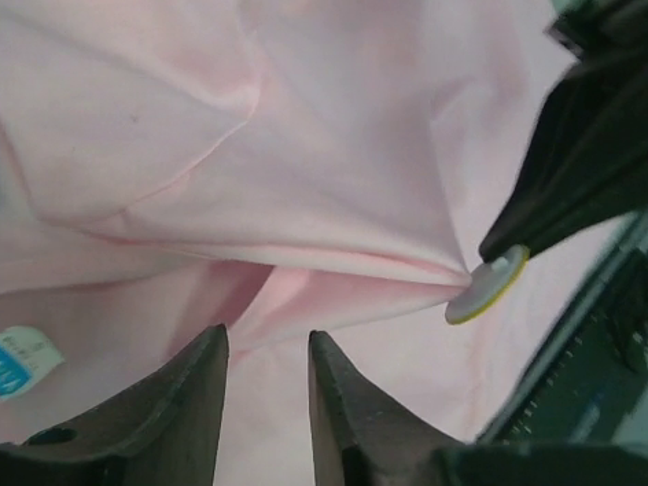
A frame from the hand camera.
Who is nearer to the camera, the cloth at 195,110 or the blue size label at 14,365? The blue size label is the nearer one.
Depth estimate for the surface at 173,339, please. Depth: 0.250 metres.
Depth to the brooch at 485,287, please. 0.222 metres, roughly.
